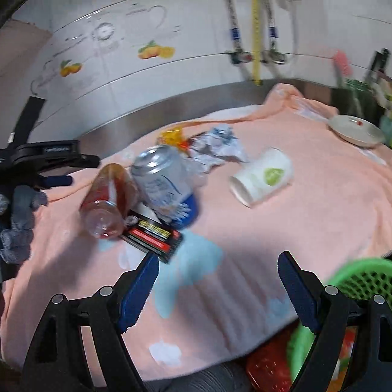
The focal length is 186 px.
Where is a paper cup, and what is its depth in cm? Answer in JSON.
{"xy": [261, 180], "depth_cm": 24.5}
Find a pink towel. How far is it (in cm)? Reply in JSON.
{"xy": [322, 211], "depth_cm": 25.0}
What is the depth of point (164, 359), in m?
0.144
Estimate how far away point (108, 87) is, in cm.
35.9
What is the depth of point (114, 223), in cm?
22.9
